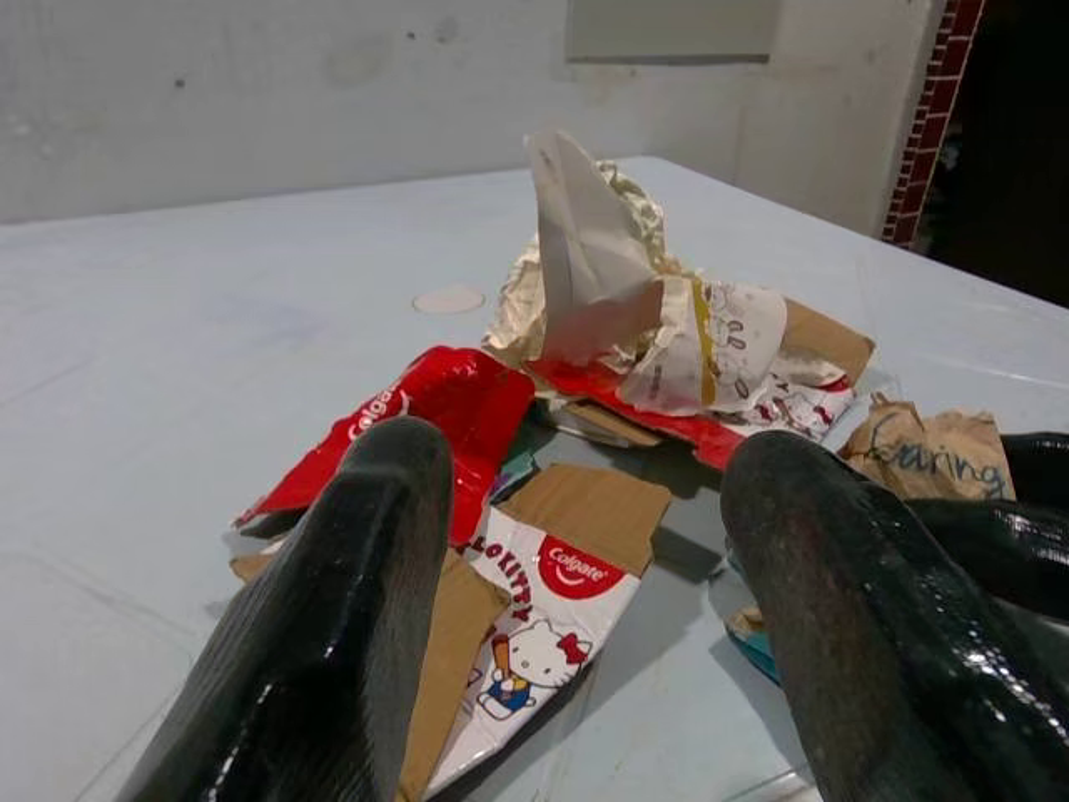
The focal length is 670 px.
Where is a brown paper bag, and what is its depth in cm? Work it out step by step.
Pixel: (947, 455)
Edge pixels: (849, 440), (1008, 464)
Span in pixels = sqrt((1008 - 849)^2 + (464 - 440)^2) = 161 px
Physical span ≈ 5.0 cm
Distance = focal length * physical span / span in pixels = 670 * 5.0 / 161 = 20.8 cm
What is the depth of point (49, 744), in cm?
18.5
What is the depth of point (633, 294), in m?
0.290
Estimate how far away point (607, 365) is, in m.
0.295
